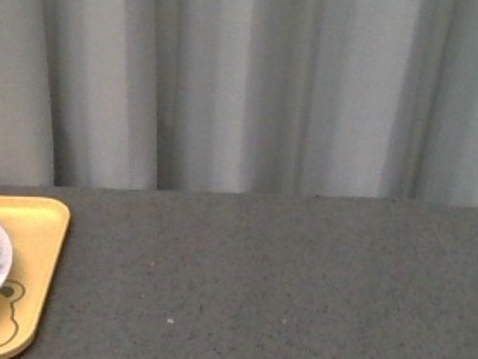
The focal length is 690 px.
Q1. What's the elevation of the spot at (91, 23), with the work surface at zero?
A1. Approximately 172 mm.

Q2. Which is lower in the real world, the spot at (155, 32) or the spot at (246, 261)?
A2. The spot at (246, 261).

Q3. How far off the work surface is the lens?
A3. Approximately 349 mm.

